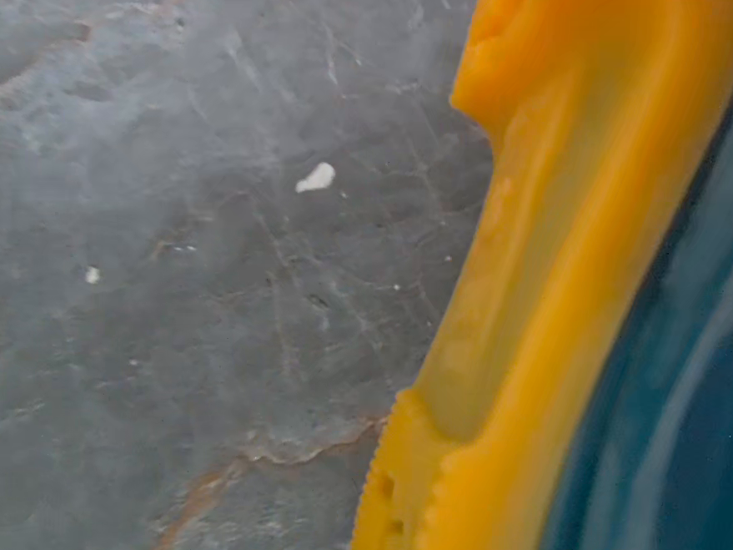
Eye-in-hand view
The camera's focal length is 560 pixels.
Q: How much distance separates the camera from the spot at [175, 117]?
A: 16.6 cm.
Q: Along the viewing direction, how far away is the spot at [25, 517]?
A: 15.3 cm.
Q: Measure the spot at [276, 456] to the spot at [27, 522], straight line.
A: 6.5 cm.
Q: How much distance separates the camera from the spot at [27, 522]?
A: 15.3 cm.
